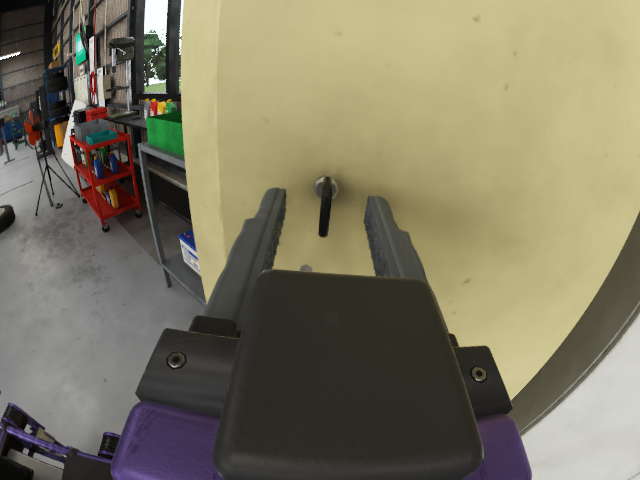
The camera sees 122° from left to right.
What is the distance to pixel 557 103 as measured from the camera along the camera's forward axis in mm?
144

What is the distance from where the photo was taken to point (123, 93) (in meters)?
3.00

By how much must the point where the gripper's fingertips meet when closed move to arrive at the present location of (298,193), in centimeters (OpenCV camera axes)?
(-1.7, -1.0, 2.3)

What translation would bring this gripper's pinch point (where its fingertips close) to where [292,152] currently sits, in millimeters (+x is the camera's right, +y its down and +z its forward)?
(-20, -33, 8)

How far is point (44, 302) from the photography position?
4.733 ft

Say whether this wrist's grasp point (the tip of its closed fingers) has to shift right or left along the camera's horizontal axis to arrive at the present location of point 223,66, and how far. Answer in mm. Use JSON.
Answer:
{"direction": "left", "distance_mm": 59}

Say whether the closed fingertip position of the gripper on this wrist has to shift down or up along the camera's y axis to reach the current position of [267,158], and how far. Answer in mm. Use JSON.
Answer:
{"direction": "up", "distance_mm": 31}

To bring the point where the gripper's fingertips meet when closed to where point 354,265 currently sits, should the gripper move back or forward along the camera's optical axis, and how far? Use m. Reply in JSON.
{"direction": "forward", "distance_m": 0.051}

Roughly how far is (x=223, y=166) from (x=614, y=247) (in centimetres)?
37.0

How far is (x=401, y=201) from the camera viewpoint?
191mm

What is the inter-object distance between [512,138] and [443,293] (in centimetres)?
13.4

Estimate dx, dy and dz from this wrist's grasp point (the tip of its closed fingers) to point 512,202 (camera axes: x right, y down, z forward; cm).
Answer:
(13.7, -0.8, 1.9)

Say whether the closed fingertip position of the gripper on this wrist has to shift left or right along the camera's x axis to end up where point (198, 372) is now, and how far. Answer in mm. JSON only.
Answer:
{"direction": "left", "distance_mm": 28}

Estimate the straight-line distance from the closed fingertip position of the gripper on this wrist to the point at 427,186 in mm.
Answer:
70

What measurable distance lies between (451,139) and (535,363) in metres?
0.33

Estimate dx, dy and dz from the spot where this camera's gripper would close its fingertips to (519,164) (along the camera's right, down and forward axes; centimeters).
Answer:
(13.4, -3.3, 0.3)

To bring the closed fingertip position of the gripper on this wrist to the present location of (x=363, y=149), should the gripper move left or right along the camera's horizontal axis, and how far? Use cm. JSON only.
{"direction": "right", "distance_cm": 2.3}

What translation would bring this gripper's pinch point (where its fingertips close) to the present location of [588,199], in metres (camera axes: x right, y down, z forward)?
(0.222, -0.014, 0.011)

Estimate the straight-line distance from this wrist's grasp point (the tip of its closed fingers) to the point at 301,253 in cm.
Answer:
5.8

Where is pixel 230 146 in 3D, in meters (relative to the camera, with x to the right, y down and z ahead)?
(-0.056, -0.058, 0.174)
